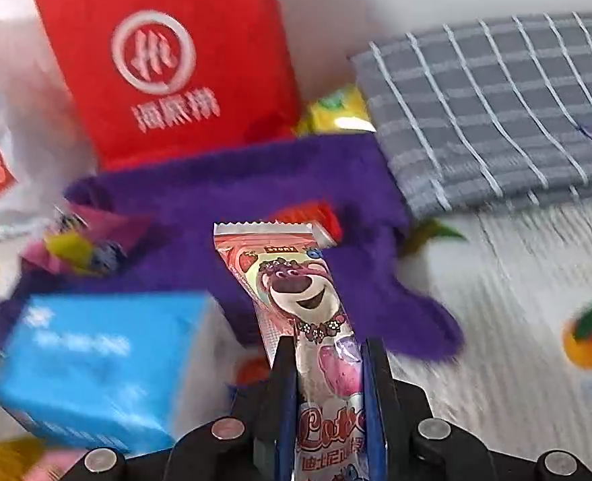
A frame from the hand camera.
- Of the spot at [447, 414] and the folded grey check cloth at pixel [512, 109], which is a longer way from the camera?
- the folded grey check cloth at pixel [512, 109]
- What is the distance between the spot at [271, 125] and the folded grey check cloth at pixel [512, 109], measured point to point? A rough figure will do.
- 238 millimeters
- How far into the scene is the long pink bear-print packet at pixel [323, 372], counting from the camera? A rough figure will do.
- 105 millimeters
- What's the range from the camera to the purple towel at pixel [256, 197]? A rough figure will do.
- 390 millimeters
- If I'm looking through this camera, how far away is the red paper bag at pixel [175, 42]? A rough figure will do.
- 343 millimeters
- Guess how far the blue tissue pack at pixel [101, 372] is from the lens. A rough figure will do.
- 196 millimeters
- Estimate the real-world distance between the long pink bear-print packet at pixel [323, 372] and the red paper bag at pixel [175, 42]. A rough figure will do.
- 344 millimeters
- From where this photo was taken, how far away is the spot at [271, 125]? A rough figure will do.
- 401 millimeters
